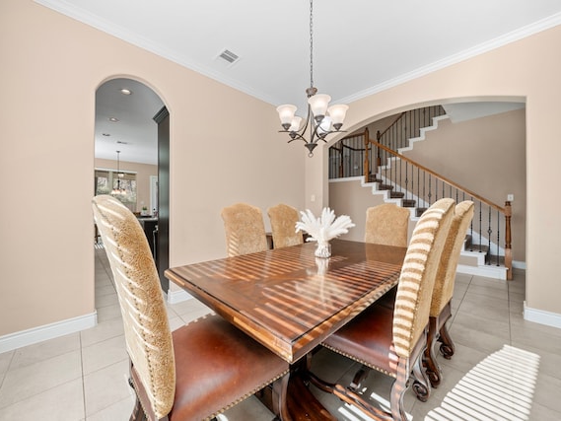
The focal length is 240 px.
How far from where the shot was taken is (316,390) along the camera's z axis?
4.81 ft

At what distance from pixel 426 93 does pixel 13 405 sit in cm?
463

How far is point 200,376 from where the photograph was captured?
86 centimetres

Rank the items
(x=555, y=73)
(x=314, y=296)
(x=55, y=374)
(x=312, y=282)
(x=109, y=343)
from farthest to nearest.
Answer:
1. (x=555, y=73)
2. (x=109, y=343)
3. (x=55, y=374)
4. (x=312, y=282)
5. (x=314, y=296)

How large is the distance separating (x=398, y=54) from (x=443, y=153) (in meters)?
3.56

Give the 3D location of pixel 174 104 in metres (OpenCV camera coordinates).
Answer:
(-1.26, -1.25, 2.74)

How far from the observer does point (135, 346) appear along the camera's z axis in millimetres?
784

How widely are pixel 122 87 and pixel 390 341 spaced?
4169mm

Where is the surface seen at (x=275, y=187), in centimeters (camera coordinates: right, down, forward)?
(-10, -38, 396)

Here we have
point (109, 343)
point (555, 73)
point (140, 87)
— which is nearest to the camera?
point (109, 343)

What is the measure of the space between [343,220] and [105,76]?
2.64 m

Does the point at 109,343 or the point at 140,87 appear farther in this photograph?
the point at 140,87

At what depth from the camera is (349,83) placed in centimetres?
342

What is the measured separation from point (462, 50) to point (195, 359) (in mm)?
3869

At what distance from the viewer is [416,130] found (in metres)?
6.34

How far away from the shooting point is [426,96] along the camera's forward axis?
10.2 ft

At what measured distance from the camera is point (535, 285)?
248 centimetres

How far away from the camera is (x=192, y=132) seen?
2882mm

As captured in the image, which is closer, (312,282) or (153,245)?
(312,282)

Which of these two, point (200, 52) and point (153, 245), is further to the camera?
point (153, 245)

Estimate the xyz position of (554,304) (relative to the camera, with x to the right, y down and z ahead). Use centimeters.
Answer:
(262, 90, 239)

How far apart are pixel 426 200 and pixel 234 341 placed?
18.9 feet

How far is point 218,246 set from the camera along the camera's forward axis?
3.16 m
